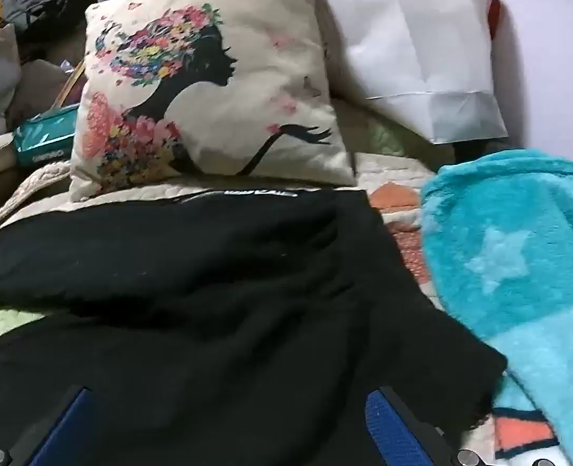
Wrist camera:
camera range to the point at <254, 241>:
257 mm.
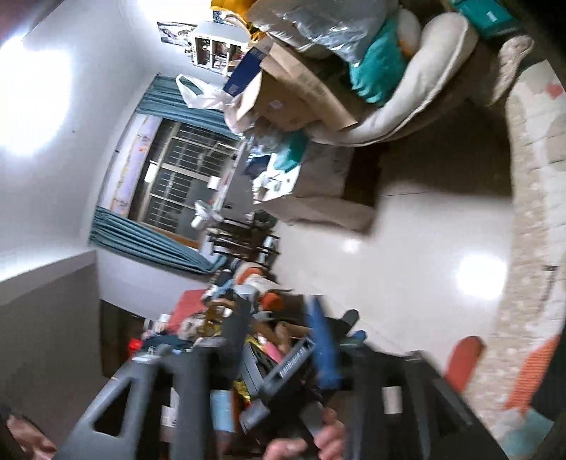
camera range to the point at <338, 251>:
1261 mm.
